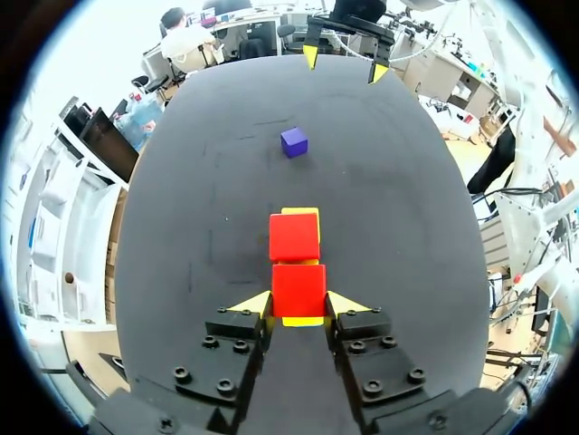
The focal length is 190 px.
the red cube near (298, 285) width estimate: 3.0 cm
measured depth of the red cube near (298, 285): 10.1 cm
